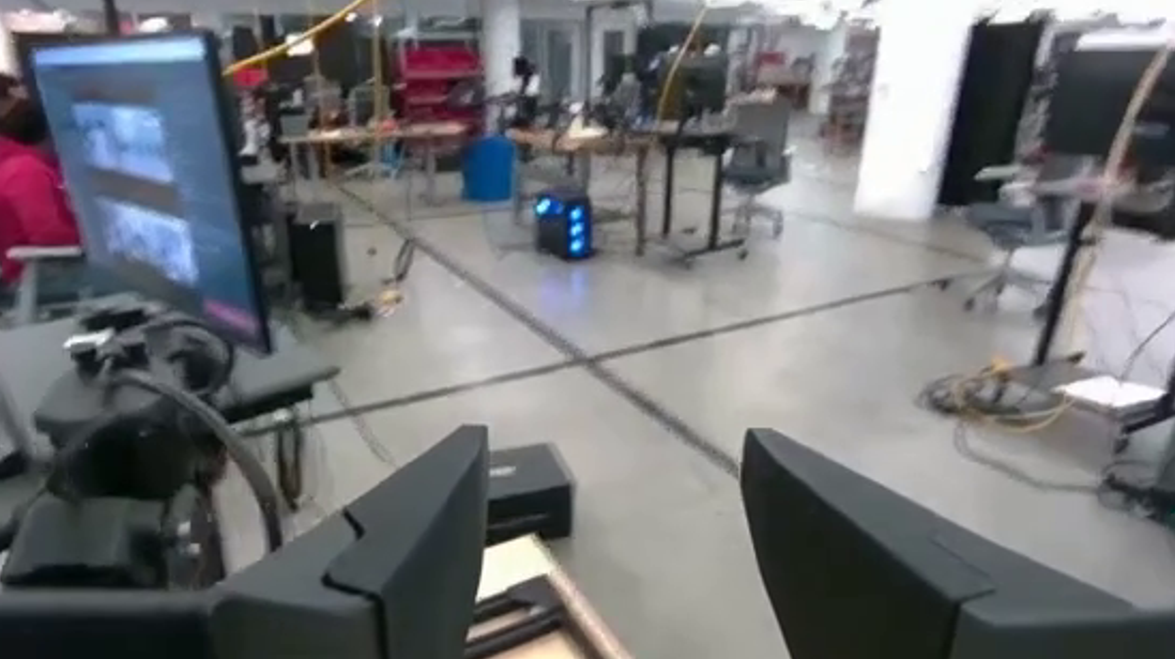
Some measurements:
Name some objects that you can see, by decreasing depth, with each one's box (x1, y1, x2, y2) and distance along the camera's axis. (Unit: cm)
- blue trash bin: [462, 135, 516, 203]; 652.9 cm
- office chair: [345, 81, 402, 178]; 590.0 cm
- office chair: [721, 96, 790, 237]; 577.3 cm
- black computer tower: [535, 188, 595, 261]; 540.6 cm
- office chair: [963, 156, 1087, 310]; 420.4 cm
- black computer tower: [289, 205, 349, 310]; 417.1 cm
- black box: [486, 445, 574, 546]; 221.9 cm
- black computer monitor: [30, 32, 272, 353]; 100.9 cm

